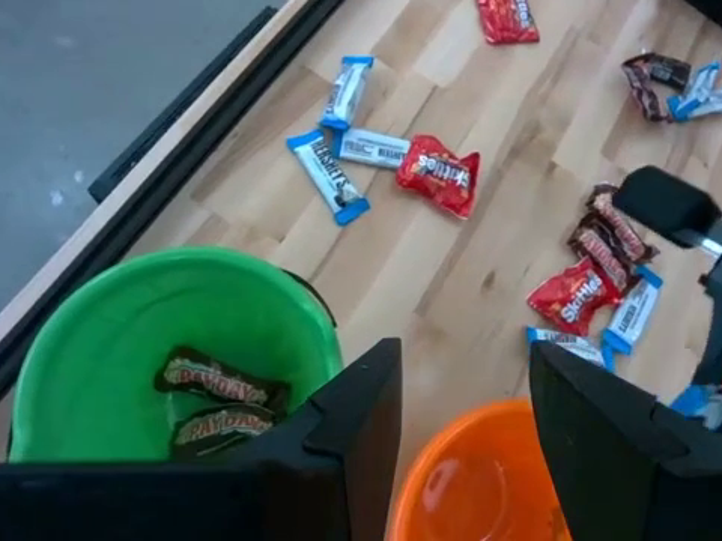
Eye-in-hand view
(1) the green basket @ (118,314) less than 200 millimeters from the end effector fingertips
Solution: no
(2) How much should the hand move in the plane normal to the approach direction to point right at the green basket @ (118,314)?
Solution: 195 millimeters to the left and 67 millimeters down
